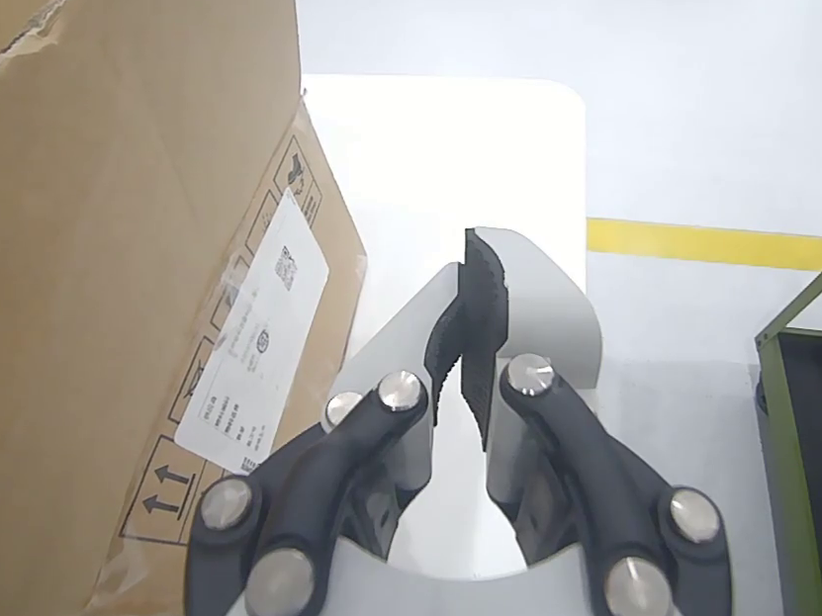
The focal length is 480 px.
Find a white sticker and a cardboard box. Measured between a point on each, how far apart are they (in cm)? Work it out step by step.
White sticker: pixel (230, 419), depth ≈ 21.1 cm
Cardboard box: pixel (94, 136), depth ≈ 10.0 cm
Offset across the image ≈ 9.8 cm
Depth offset = 21.1 - 10.0 = 11.1 cm
Distance = √(offset across the image² + depth offset²) = √(9.8² + 11.1²) = 14.8 cm
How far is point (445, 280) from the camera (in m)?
0.12
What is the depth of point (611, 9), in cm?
167.8
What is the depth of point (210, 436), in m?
0.20
